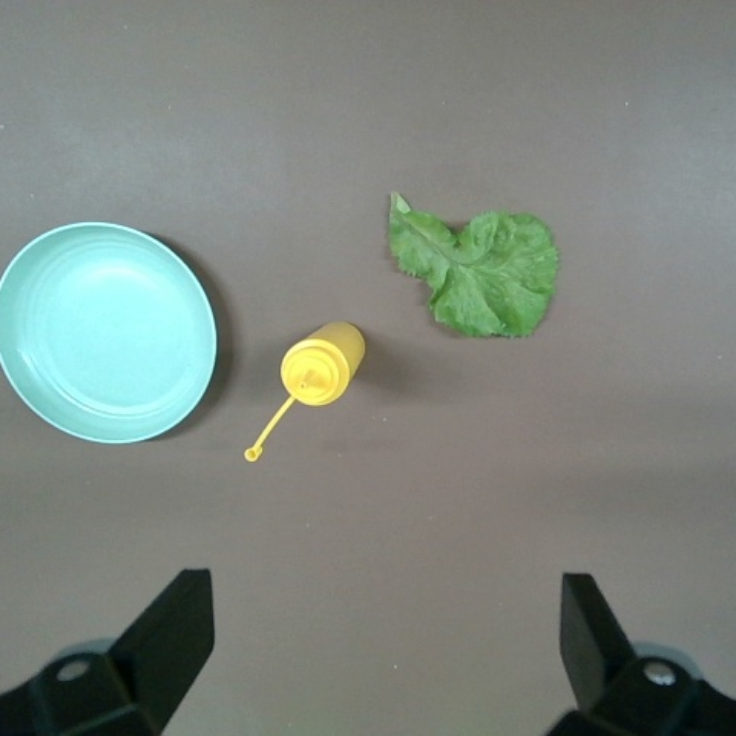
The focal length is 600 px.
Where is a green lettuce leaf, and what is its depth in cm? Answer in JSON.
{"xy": [491, 275], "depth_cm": 53.2}
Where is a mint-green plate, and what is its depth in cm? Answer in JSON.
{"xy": [101, 321], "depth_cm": 54.3}
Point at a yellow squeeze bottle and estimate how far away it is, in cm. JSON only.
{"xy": [321, 364], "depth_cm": 40.2}
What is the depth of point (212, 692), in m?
0.626
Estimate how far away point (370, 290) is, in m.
0.543
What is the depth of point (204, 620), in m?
0.144
